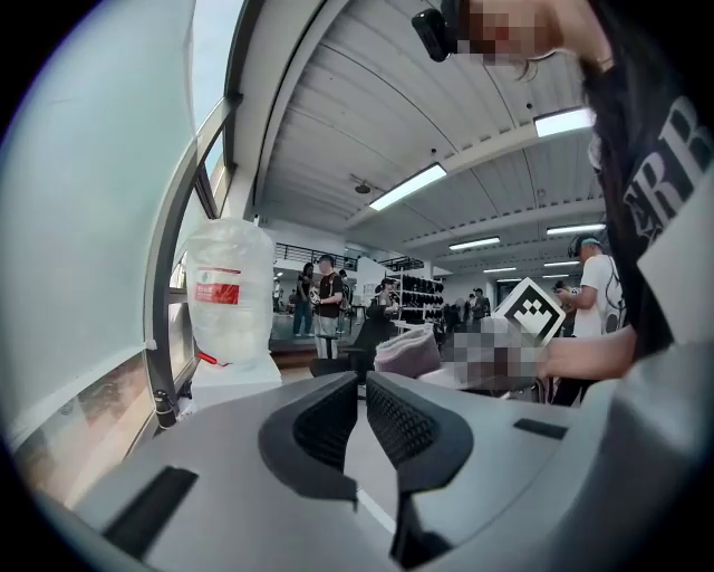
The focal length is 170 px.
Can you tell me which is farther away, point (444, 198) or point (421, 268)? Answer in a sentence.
It would be point (421, 268).
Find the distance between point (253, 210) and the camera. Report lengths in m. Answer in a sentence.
It's 2.74 m away.
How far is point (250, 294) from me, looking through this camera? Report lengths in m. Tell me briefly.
0.46 m.
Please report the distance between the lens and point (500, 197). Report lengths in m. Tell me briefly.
Estimated at 2.10 m.
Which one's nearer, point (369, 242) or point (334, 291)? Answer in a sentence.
Point (334, 291) is closer to the camera.
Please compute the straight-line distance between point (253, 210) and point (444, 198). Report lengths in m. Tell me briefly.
Roughly 3.45 m.
